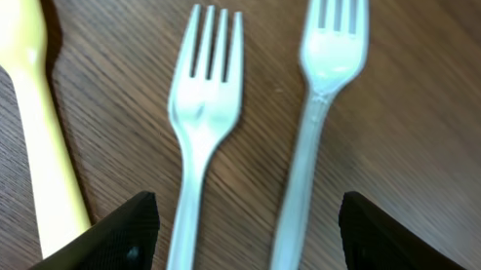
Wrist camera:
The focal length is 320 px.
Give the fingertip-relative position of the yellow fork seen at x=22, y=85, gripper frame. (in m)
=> Head 0.089m to the left, 0.022m up and 0.041m forward.
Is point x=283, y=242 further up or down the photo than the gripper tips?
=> Point x=283, y=242 is further down in the photo.
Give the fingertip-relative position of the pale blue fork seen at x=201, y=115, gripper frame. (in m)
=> Head 0.019m to the left, 0.009m up and 0.039m forward.
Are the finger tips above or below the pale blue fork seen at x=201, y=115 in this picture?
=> The finger tips appear below the pale blue fork seen at x=201, y=115 in the picture.
